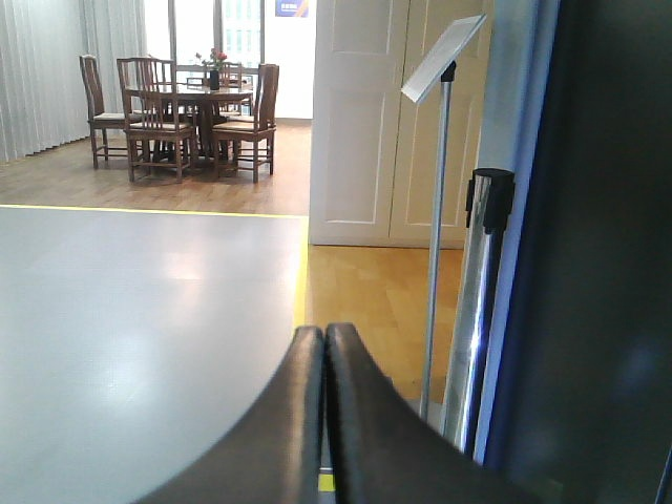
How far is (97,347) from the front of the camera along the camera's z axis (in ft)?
6.78

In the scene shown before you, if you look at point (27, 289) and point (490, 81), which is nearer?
point (490, 81)

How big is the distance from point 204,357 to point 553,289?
56.14 inches

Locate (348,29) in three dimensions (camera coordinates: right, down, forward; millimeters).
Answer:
(122, -1117, 2852)

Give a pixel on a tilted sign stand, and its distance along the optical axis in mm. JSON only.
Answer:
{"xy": [443, 47], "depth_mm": 1143}

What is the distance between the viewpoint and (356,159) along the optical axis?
307.8cm

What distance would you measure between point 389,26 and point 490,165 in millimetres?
1975

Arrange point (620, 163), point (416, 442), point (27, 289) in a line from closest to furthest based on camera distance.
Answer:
point (416, 442), point (620, 163), point (27, 289)

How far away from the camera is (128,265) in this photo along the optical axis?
2.92 meters

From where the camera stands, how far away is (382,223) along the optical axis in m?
3.19

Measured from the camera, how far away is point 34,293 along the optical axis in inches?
100.72

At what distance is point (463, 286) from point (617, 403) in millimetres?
292

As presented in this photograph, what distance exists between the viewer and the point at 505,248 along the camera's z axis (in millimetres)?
1105

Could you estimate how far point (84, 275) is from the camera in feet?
9.06

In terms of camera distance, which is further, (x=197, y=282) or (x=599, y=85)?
(x=197, y=282)

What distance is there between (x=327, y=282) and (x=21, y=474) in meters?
1.57

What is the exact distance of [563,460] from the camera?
0.90 meters

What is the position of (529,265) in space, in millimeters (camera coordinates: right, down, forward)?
(425, 69, 1081)
